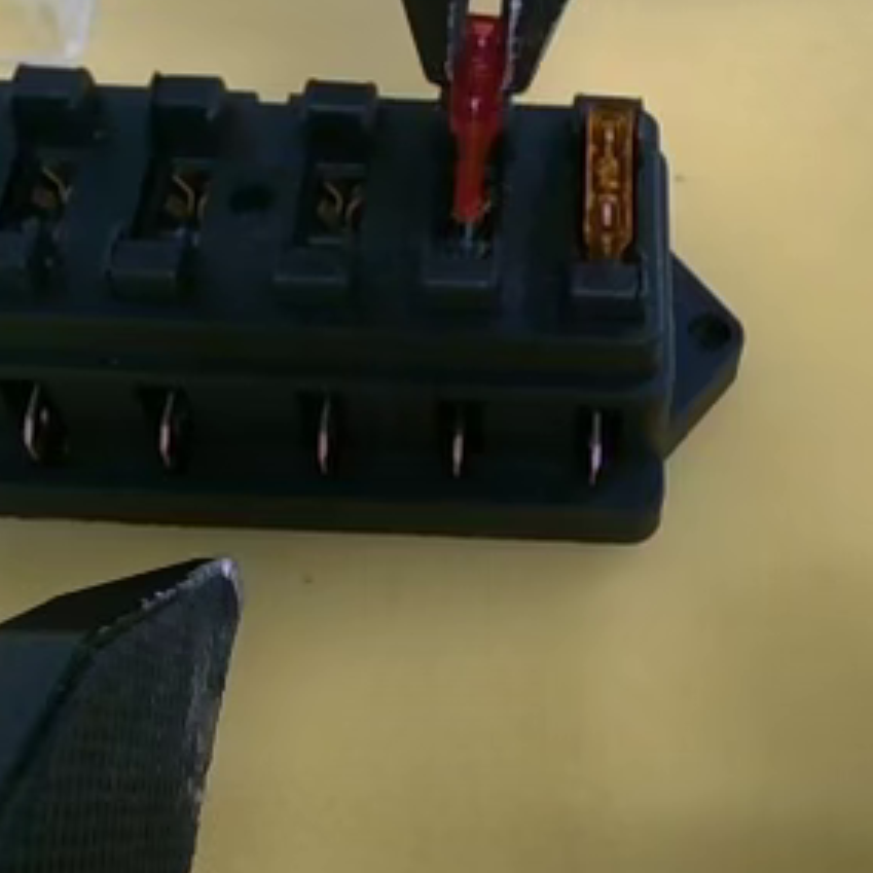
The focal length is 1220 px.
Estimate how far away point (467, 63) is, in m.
0.118
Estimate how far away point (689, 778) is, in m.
0.128
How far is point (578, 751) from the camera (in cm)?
13.1
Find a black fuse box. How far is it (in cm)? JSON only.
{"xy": [174, 297], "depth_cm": 12.4}
